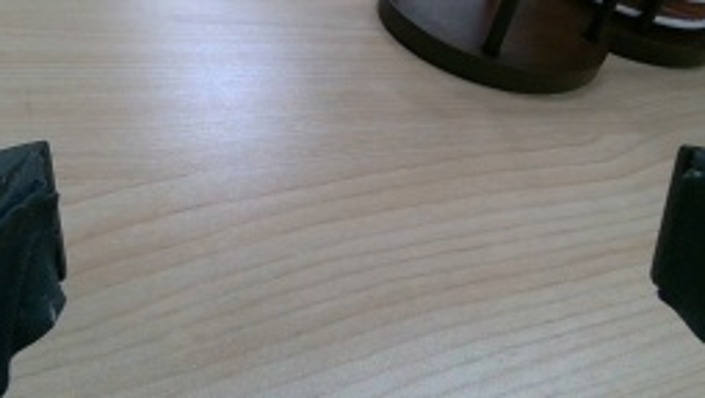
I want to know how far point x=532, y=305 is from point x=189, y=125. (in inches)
5 inches
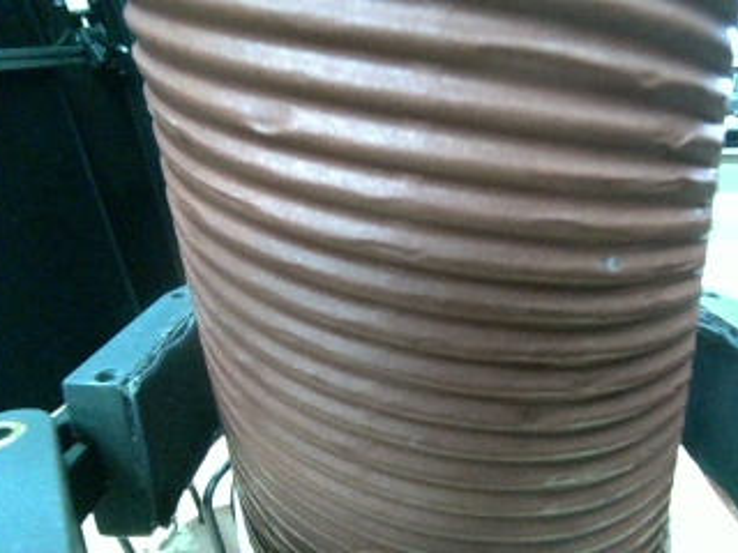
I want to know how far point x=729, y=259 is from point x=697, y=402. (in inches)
62 inches
